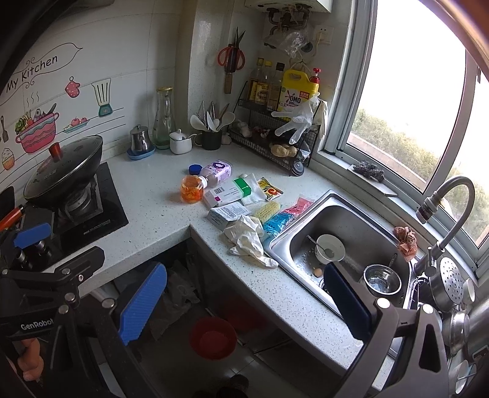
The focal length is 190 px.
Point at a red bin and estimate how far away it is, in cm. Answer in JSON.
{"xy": [213, 337], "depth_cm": 82.0}
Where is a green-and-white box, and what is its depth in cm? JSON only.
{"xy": [228, 193], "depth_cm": 50.7}
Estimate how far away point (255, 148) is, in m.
0.74
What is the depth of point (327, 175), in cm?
70.4
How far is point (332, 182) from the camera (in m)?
0.69
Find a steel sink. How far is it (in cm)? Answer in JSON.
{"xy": [351, 242], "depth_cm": 60.8}
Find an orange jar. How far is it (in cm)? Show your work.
Position in the image: (192, 189)
Endpoints: (188, 203), (195, 175)
Size in the image = √((195 - 188)² + (203 - 175)²) = 29 px
Real size ≈ 7.9 cm
Distance = focal length · real size / size in the image = 190 · 7.9 / 29 = 51.8 cm
